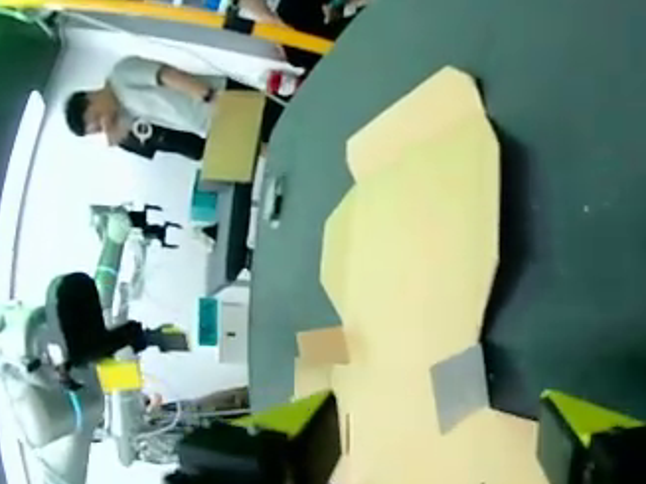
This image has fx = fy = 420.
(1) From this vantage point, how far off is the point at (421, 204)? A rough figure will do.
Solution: Approximately 29 cm.
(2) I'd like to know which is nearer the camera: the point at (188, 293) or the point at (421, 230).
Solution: The point at (421, 230).
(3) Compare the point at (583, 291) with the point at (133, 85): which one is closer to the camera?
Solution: The point at (583, 291).
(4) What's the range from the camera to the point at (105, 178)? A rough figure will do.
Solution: Approximately 300 cm.
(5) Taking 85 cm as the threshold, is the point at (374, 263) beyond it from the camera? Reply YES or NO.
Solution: NO.
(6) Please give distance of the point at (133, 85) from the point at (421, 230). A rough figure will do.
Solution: Approximately 192 cm.
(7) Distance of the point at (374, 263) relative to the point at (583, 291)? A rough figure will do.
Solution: Approximately 21 cm.
